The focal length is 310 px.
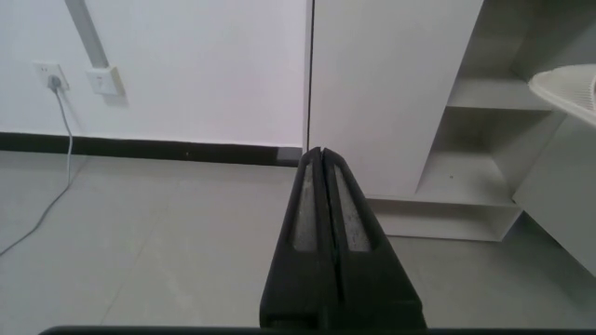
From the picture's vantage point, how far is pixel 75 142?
103.4 centimetres

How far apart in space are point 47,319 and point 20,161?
2.150 ft

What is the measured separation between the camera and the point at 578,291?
72.5 cm

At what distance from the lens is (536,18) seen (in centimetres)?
68.7

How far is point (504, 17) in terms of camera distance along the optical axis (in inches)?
27.72

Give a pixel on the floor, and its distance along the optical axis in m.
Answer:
(140, 243), 0.806 m

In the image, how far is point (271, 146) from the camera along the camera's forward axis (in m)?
0.99

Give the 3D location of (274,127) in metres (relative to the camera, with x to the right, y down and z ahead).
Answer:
(-0.062, -0.141, 0.957)

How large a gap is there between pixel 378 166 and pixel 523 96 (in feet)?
1.16

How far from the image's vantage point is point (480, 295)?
718 millimetres

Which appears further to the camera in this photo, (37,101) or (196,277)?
(37,101)

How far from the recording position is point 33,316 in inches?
26.50

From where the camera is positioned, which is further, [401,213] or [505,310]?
[401,213]

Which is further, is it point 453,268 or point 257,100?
point 257,100

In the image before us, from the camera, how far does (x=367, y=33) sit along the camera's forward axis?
0.50 m

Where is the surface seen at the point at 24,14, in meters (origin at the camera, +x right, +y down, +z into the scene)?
(-0.719, -0.422, 0.807)

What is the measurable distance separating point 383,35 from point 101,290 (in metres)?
0.82

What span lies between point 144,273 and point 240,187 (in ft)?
1.16
